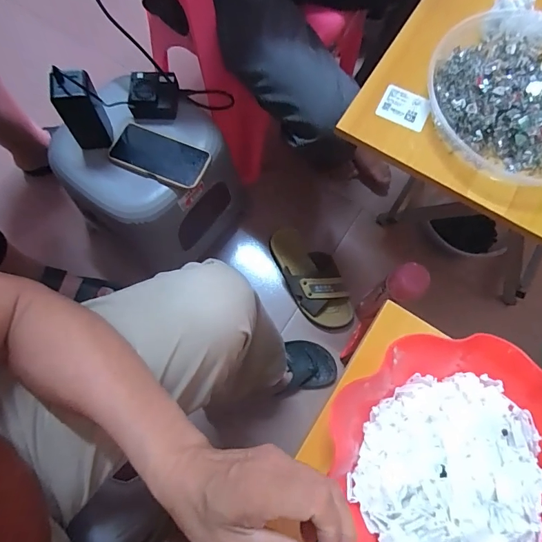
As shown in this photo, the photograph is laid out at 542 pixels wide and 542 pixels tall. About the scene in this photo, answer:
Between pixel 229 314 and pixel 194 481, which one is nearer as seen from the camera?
pixel 194 481

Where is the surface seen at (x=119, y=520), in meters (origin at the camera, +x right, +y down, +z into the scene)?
(-0.218, 0.359, 0.573)

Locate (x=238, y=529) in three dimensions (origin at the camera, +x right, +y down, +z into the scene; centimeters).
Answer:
(-2.2, 17.3, 26.5)

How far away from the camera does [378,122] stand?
49.1 centimetres

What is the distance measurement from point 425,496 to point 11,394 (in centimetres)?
39.8

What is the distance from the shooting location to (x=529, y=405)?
34.9cm

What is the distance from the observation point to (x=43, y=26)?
1.18 m

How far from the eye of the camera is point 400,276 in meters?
0.66

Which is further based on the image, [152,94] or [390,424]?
[152,94]

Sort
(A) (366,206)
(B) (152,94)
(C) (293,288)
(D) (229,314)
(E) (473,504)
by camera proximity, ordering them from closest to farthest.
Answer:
(E) (473,504) → (D) (229,314) → (B) (152,94) → (C) (293,288) → (A) (366,206)

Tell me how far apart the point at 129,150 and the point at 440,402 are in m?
0.60

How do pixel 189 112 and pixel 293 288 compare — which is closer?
pixel 189 112

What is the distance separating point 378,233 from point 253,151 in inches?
14.72

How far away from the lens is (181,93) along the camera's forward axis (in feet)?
2.32

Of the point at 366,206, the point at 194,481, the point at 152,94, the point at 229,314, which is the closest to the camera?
the point at 194,481

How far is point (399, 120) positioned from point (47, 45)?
1.19 m

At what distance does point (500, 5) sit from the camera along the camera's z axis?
1.630 ft

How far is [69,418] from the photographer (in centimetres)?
41.5

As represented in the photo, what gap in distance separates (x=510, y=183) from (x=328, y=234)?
0.55 m

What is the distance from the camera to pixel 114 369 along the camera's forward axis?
1.132 ft

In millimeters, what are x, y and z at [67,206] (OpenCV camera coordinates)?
(-503, -160, 984)

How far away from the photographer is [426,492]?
0.33 metres

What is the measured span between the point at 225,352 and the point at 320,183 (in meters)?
0.71
